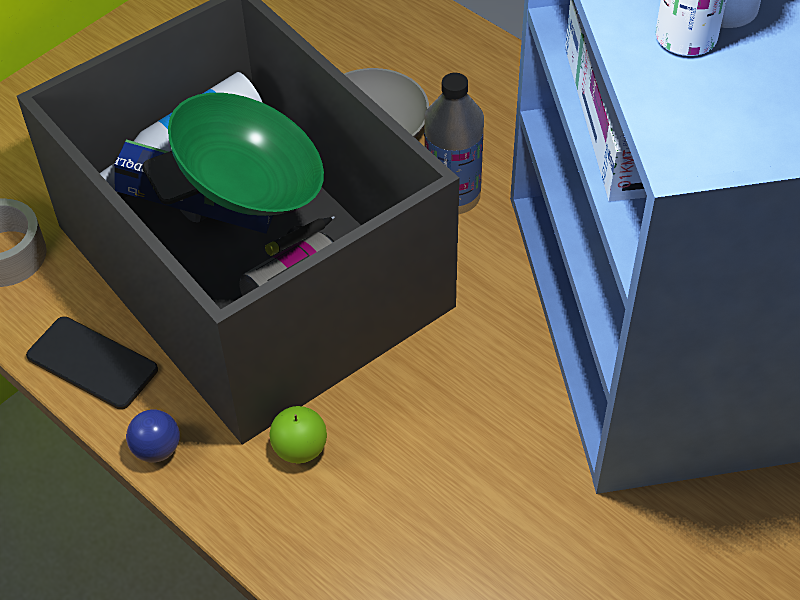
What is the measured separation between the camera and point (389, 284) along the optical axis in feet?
4.748

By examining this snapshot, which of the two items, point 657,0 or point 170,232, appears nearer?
point 657,0

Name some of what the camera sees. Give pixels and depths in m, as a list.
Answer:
- phone (92, 362): 1.525 m
- marker (297, 235): 1.527 m

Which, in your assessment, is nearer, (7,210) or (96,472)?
(7,210)

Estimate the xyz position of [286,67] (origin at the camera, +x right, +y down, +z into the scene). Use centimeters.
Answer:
(-13.3, -27.3, 158.7)

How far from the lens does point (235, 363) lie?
4.444 ft

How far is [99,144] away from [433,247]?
43.4 cm

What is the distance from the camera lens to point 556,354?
1528 mm

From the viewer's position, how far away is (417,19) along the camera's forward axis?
6.177 feet

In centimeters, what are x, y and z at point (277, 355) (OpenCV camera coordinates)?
(-12.6, 5.7, 139.5)

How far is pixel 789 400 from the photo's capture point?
1335 millimetres

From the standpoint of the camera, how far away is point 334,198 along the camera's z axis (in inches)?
65.93

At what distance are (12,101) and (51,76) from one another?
6.5 centimetres

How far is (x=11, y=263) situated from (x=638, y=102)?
805 mm

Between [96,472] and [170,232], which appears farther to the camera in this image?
[96,472]

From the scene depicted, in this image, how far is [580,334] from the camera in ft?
5.015

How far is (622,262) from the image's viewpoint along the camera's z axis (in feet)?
3.961

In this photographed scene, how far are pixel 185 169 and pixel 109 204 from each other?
89 millimetres
